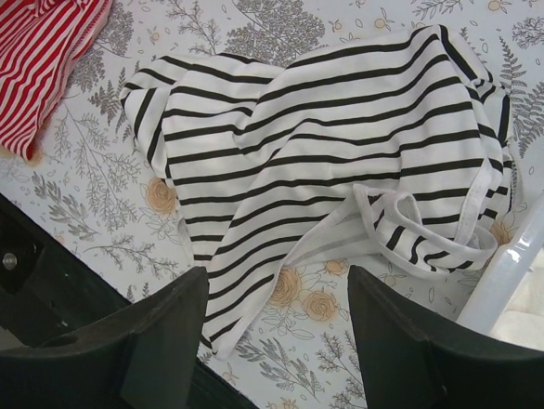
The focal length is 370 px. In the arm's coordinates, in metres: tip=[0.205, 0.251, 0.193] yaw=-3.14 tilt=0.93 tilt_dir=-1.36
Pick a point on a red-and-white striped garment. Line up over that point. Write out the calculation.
Red-and-white striped garment: pixel (39, 56)
Where the gripper would land: (333, 255)
Error right in the image ≈ -0.308 m
Error up in the image ≈ 0.205 m
Image right, in the arm's axes = (cos(yaw), sin(yaw)) = (cos(-3.14), sin(-3.14)) = (-1.000, -0.002)
Image up, in the arm's axes = (-sin(yaw), cos(yaw)) = (0.002, -1.000)
Move = error right * image right + error up * image up = -0.308 * (-1.000, -0.002) + 0.205 * (0.002, -1.000) = (0.308, -0.204) m
New position = tip + move = (0.205, 0.251) + (0.308, -0.204) = (0.513, 0.047) m
Length of the move = sqrt(0.308^2 + (-0.204)^2) = 0.369 m
Lined up already (within 0.02 m)? 0.369 >= 0.02, so no
